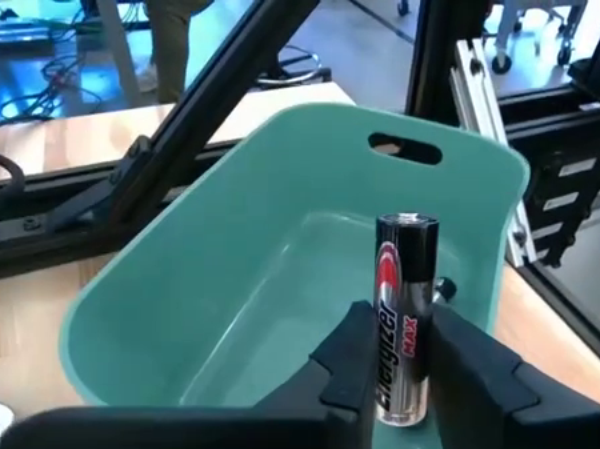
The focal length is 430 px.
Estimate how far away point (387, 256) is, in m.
0.090
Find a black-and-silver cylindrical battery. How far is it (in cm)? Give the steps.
Location: (403, 313)
Edges: (377, 319), (428, 321)
Size in pixels = √((428 - 377)² + (321 - 319)²) = 51 px
Real size ≈ 1.1 cm
Depth = focal length · real size / size in pixels = 430 · 1.1 / 51 = 9.3 cm
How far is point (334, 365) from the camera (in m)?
0.069
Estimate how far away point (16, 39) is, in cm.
211.4
